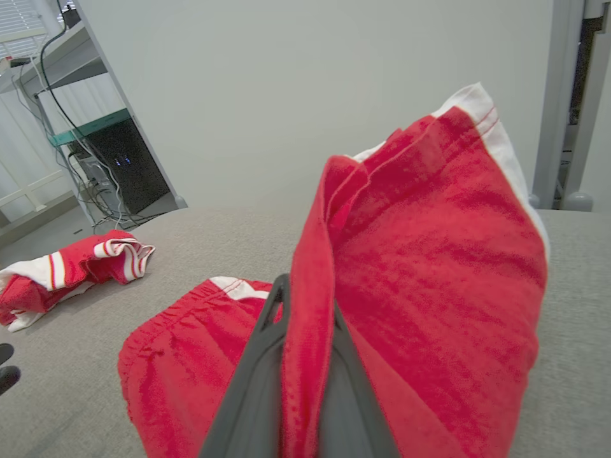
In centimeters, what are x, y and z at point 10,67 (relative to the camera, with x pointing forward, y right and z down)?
(113.2, -109.1, -60.0)

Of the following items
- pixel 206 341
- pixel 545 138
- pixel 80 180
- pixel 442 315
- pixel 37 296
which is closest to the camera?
pixel 442 315

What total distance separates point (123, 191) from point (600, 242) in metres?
1.891

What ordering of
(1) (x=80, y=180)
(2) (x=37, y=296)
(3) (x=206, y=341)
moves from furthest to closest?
(1) (x=80, y=180)
(2) (x=37, y=296)
(3) (x=206, y=341)

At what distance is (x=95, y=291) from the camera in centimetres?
36.4

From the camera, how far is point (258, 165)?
31.57 inches

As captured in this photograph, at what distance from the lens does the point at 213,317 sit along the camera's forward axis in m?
0.179

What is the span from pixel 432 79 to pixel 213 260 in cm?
44.9

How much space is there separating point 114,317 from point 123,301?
0.082 feet

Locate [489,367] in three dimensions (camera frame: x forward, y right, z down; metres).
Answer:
(0.119, 0.072, 0.054)

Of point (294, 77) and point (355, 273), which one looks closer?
point (355, 273)

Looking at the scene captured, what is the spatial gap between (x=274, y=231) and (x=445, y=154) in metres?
0.267

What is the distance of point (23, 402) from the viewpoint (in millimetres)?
239

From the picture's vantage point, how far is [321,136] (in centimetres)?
67.7

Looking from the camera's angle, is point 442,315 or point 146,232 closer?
point 442,315

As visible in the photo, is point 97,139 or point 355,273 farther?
point 97,139

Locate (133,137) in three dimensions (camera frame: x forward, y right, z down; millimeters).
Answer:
(1713, -935, -495)

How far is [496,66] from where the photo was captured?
0.479m

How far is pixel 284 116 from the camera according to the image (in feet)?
2.282

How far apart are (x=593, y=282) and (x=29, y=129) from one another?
9.593 feet

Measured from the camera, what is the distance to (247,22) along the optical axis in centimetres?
62.5

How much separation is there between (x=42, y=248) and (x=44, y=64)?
3.781 feet

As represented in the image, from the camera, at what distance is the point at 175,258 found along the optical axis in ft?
1.252
